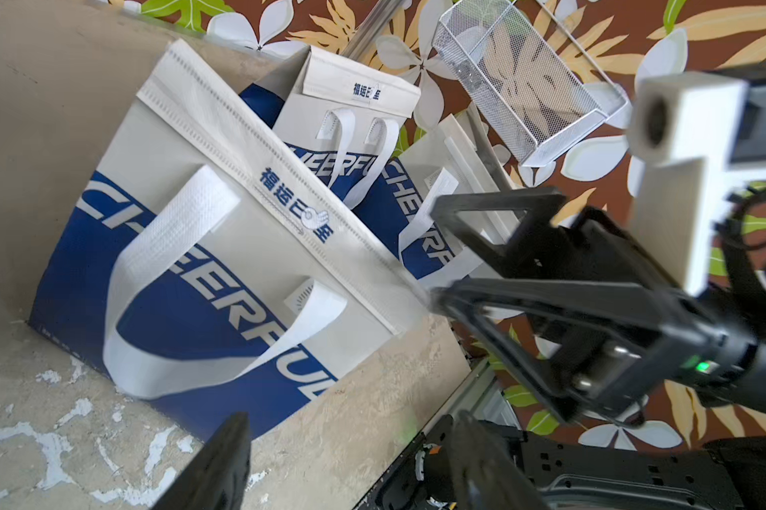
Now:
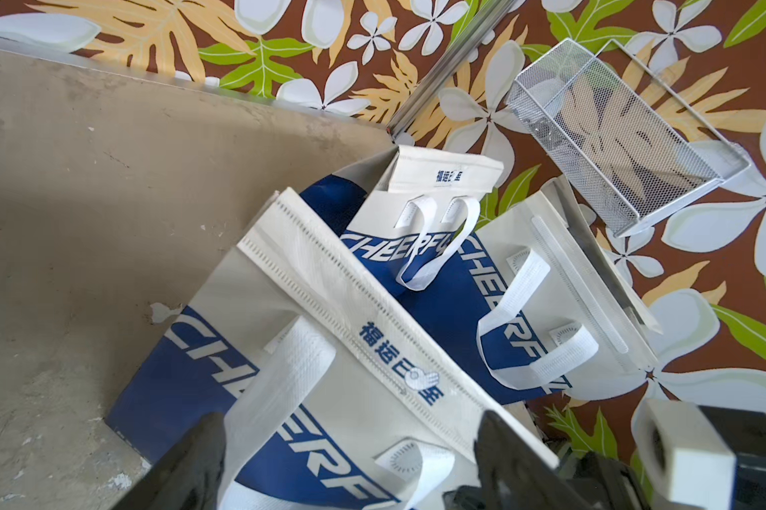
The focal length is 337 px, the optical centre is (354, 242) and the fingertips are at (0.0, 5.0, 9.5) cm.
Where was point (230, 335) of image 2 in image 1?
[142, 197]
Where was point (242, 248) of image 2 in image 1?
[142, 98]
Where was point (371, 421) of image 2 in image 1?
[278, 266]
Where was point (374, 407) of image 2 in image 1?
[278, 252]
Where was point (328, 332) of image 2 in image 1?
[232, 179]
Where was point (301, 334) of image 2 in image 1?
[205, 178]
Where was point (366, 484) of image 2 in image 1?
[278, 330]
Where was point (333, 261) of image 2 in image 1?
[229, 110]
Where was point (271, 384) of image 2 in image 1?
[174, 221]
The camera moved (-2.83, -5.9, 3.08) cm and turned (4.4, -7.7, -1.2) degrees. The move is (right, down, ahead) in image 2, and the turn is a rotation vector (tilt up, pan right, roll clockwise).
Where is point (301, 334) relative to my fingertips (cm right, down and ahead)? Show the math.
Match in image 1: (205, 178)
Lens distortion: small, but non-square pixels can throw off triangulation
Estimated depth ≈ 16.1 cm
Right of the camera ≈ -2.5 cm
Down from the camera ≈ 4.1 cm
From the fingertips = (right, down, depth) - fingertips = (-2.5, 4.1, 16.1) - (0.0, 5.0, 9.5) = (-2.5, -0.9, 6.6) cm
Between the fingers? no
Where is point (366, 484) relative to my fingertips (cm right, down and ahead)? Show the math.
Match in image 1: (278, 330)
Lens distortion: small
Without the rotation = (278, 330) rotated by (-4.4, 7.7, 1.2) degrees = (321, 355)
Disparity in y = 355 - 484 = -129 px
Pixels from centre = 355 - 242 = 113 px
Depth = (focal length × move down - pixels from centre × move ahead) / disparity = (337 × (-5.9) - 113 × 3.08) / (-129) = (-1988.3 - 348.04) / (-129) = -2336.34 / (-129) = 18.1 cm
Right of the camera ≈ 0.6 cm
Down from the camera ≈ 12.2 cm
From the fingertips = (right, down, depth) - fingertips = (0.6, 12.2, 18.1) - (0.0, 5.0, 9.5) = (0.6, 7.2, 8.6) cm
Between the fingers? no
